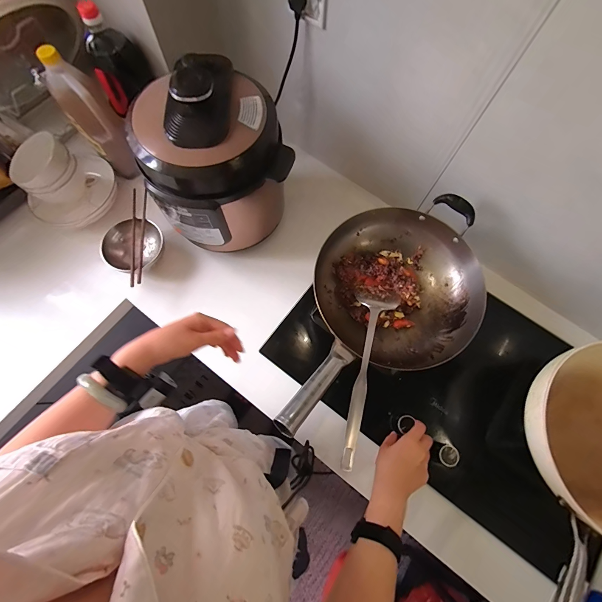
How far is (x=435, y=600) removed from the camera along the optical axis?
1020 millimetres

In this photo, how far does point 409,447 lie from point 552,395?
30.7cm

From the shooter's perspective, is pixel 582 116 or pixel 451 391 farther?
pixel 451 391

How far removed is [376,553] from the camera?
0.412 metres

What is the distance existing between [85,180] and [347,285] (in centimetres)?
68.1

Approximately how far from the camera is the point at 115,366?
0.403 meters

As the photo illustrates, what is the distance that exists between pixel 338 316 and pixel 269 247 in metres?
0.315

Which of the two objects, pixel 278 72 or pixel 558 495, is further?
pixel 278 72

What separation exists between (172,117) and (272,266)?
1.364ft

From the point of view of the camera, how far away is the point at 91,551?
0.605ft

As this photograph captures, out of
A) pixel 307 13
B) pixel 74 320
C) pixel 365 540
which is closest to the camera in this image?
pixel 365 540

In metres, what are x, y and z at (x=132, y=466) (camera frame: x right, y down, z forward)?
(-0.143, 0.140, 0.260)

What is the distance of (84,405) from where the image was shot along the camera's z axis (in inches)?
15.19

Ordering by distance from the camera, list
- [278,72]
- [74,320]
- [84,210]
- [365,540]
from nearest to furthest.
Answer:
[365,540], [278,72], [84,210], [74,320]

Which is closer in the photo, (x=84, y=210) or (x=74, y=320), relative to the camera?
(x=84, y=210)

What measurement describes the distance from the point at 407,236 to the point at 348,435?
1.403ft

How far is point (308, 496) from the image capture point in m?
1.309

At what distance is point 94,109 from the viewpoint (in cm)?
65.2

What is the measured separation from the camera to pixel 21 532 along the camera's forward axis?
0.185 metres

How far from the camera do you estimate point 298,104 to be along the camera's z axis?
0.704m

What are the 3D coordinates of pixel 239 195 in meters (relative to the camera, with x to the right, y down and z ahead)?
(-0.109, -0.185, 0.537)

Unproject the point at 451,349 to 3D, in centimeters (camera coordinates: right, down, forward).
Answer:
(28.1, 9.0, 57.2)

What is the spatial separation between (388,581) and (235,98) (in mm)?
744
